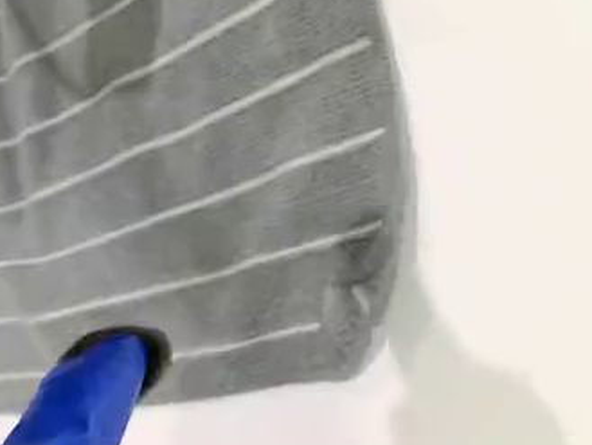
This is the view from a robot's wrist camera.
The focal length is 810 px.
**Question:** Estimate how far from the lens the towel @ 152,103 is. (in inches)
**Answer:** About 11.5 in.

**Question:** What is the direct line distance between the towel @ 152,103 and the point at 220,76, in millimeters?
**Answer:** About 33 mm.

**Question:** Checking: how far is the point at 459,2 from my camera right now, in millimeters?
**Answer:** About 228 mm.

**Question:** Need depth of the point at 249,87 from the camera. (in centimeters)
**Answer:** About 26.7 cm.

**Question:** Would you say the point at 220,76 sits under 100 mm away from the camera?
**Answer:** No.

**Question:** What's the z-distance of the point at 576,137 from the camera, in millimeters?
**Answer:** About 213 mm.

